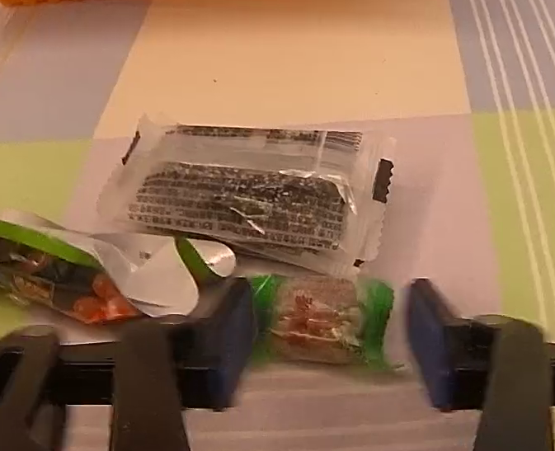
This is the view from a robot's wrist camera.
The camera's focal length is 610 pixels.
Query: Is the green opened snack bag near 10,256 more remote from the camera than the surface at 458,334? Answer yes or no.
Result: Yes
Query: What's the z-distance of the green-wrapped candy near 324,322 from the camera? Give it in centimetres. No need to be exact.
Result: Approx. 16 cm
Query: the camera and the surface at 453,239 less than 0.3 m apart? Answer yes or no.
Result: Yes
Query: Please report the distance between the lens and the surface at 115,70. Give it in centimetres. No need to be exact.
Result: Approx. 26 cm
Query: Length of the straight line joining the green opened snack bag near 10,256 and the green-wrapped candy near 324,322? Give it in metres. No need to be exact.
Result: Approx. 0.09 m
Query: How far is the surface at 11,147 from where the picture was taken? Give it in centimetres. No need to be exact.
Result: Approx. 24 cm
